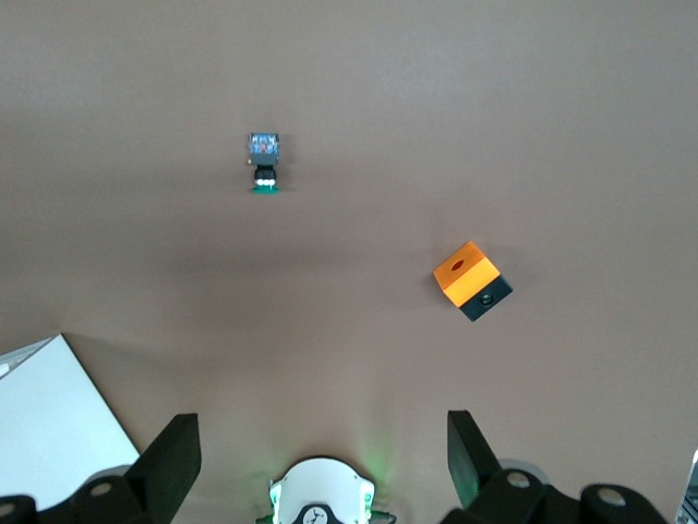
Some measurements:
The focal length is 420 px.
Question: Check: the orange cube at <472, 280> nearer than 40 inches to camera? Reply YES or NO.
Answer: YES.

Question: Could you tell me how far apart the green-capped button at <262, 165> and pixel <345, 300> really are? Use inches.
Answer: 9.2 inches.

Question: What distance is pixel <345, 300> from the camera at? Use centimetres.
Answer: 64.7 centimetres.

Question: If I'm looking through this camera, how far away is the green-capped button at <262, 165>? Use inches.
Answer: 21.9 inches.

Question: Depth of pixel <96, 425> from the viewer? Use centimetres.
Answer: 66.8 centimetres.

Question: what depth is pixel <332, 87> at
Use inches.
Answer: 21.4 inches.

